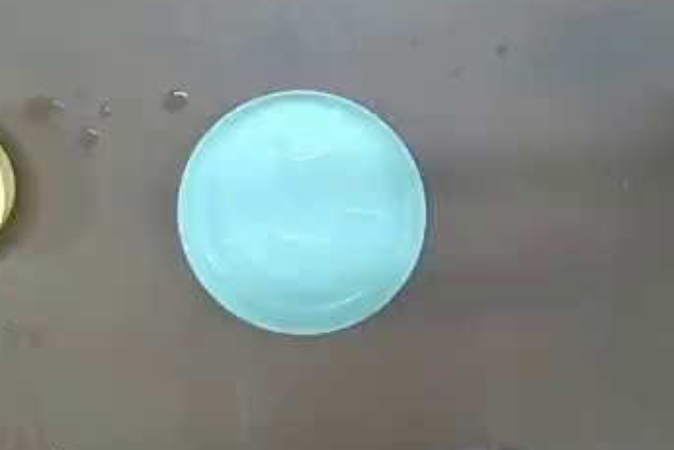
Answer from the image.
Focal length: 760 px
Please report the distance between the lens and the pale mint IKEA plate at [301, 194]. 22.5 inches
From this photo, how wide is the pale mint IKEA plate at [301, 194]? 7.2 inches
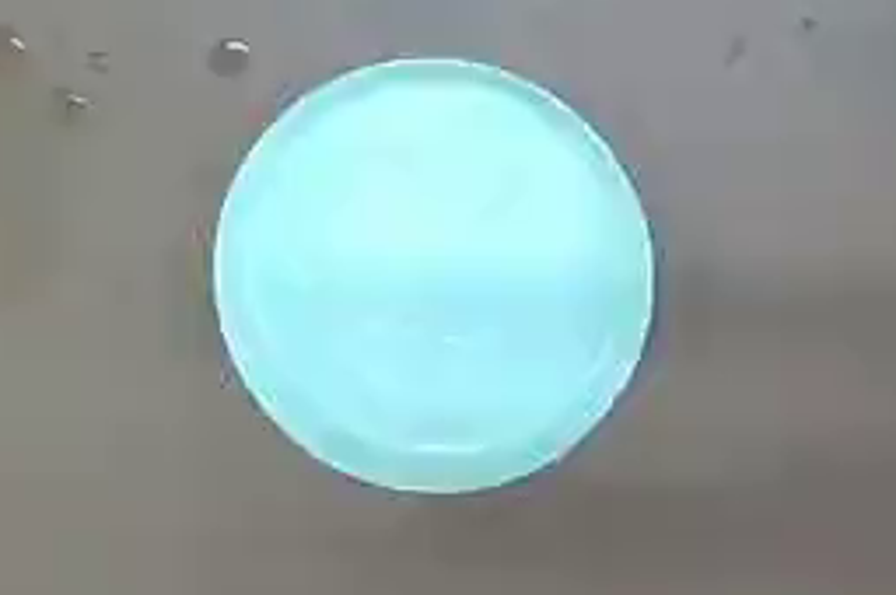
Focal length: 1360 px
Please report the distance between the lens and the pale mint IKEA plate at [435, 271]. 22.9 inches
